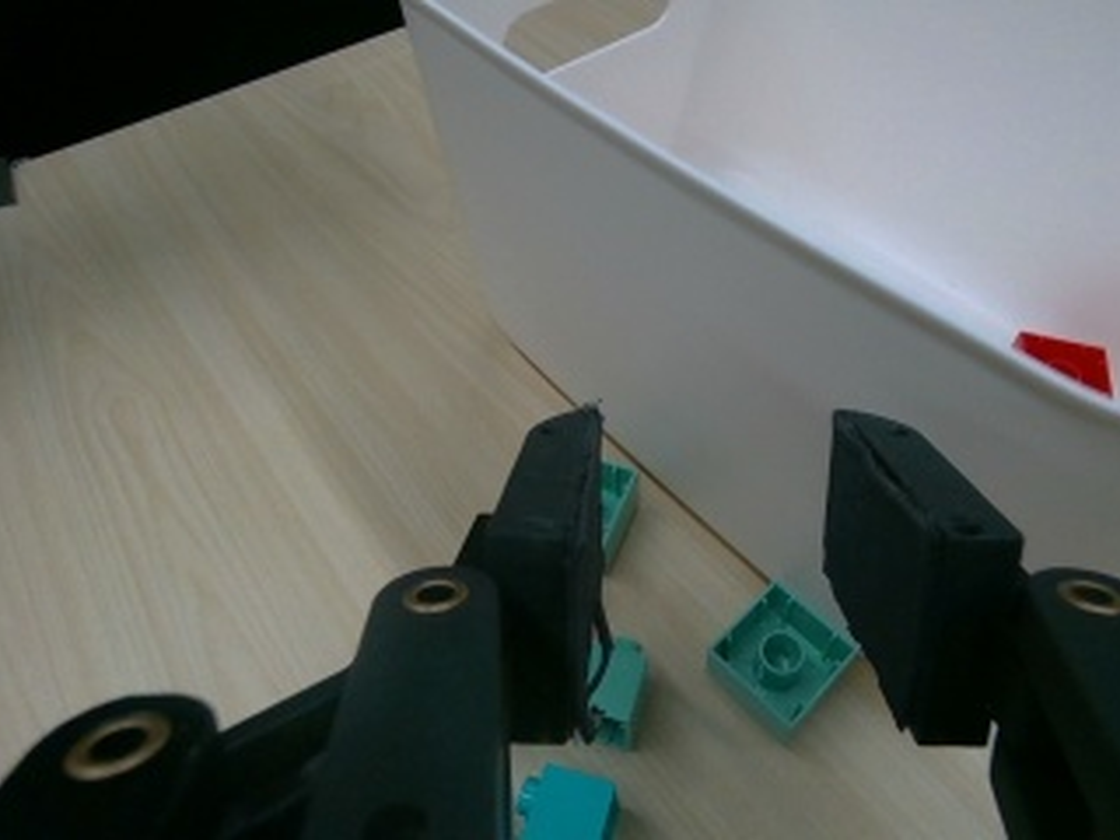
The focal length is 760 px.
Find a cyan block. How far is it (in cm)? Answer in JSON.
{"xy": [565, 796], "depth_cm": 18.8}
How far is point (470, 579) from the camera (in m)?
0.070
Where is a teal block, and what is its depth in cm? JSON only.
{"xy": [782, 656], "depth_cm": 22.7}
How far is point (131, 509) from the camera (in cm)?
27.5
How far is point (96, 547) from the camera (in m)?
0.266
